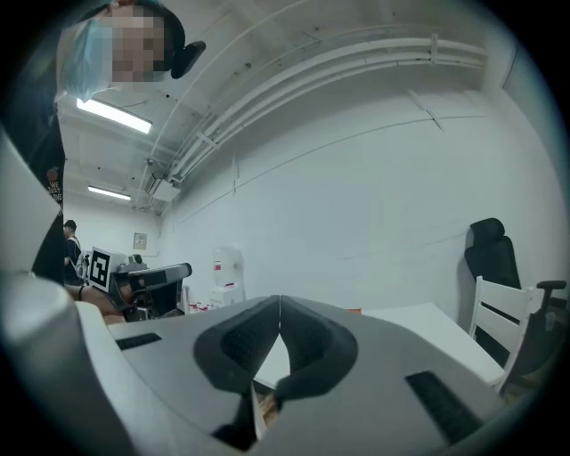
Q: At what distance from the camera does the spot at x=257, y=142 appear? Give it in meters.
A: roughly 1.696 meters
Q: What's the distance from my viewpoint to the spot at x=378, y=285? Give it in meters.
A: roughly 0.806 meters
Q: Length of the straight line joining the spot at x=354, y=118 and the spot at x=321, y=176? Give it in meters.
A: roughly 0.750 meters
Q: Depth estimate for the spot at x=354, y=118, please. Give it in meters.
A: roughly 1.056 meters
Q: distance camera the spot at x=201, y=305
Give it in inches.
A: roughly 64.6 inches
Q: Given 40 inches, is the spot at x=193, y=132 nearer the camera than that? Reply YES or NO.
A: NO
